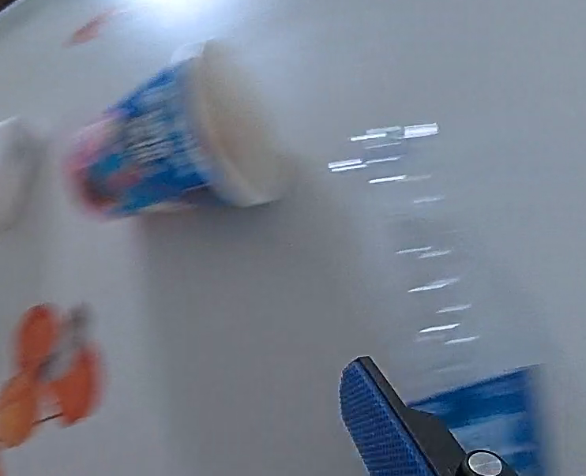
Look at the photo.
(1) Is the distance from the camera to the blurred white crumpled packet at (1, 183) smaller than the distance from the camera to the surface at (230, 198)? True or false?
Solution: False.
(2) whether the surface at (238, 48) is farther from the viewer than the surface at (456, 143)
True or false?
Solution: True.
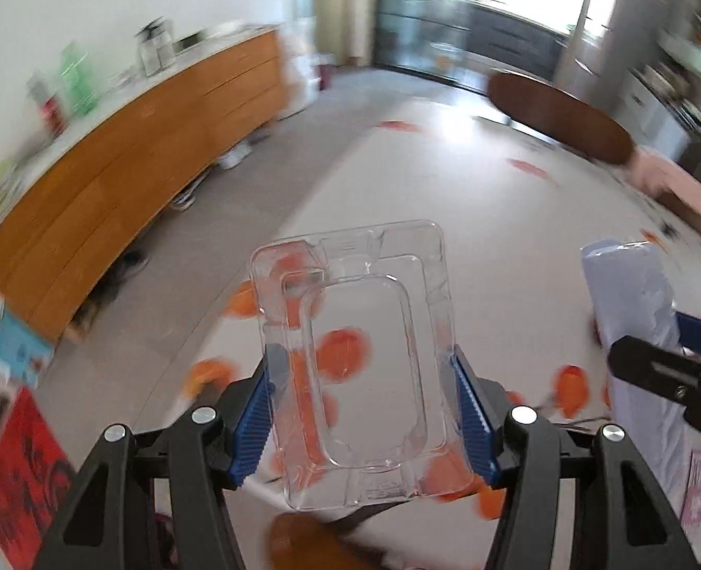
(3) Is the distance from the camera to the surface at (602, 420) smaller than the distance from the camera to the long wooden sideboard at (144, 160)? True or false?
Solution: True.
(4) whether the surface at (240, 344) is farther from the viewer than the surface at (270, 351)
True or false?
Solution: True.
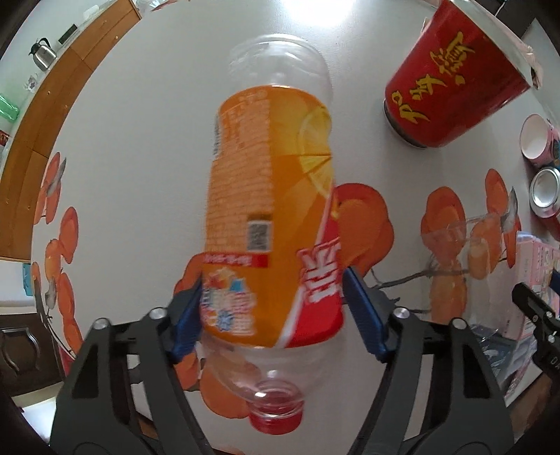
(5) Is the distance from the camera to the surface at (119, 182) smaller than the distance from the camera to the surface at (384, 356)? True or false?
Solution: False.
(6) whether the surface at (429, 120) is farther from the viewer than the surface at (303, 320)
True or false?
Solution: True.
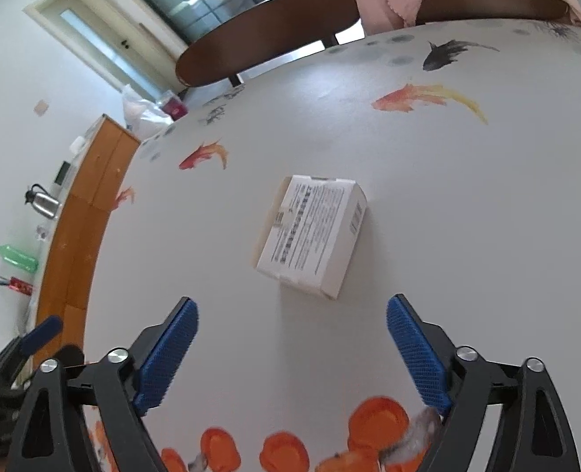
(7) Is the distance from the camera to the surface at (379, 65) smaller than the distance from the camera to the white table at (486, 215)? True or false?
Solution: False.
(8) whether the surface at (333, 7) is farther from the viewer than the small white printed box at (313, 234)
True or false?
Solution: True.
